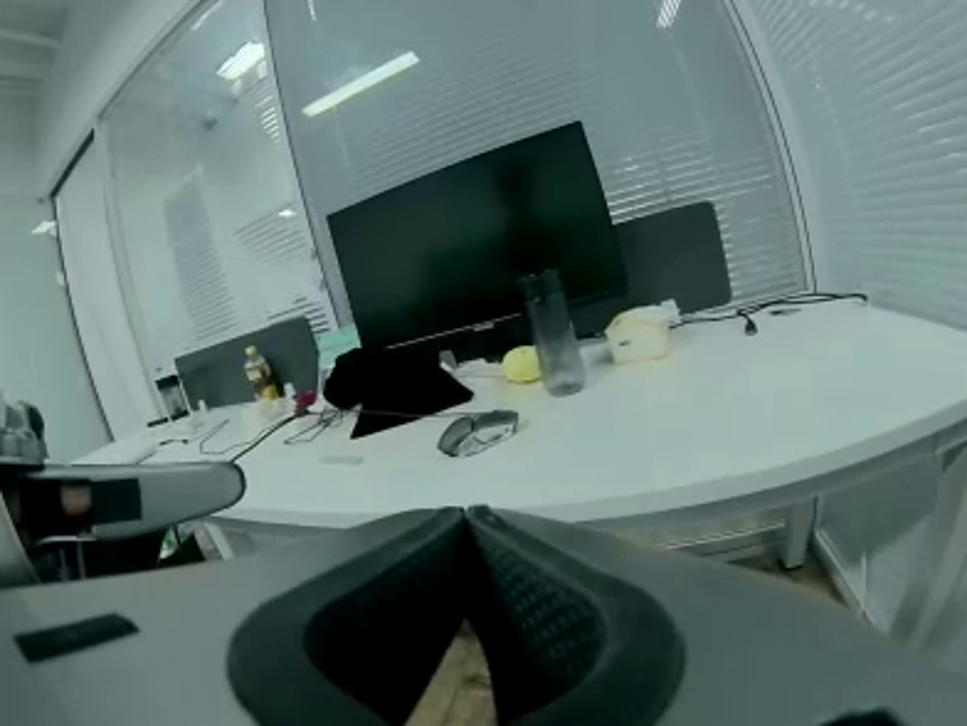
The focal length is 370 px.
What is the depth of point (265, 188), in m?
1.101
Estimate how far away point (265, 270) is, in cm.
115.5
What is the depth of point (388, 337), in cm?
85.4
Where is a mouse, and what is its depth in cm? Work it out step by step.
Position in the image: (474, 428)
Endpoints: (441, 449), (514, 413)
Span in the image = √((514 - 441)² + (449 - 413)²) = 81 px
True span ≈ 10.9 cm
Depth = focal length × true span / span in the image = 370 × 10.9 / 81 = 49.8 cm
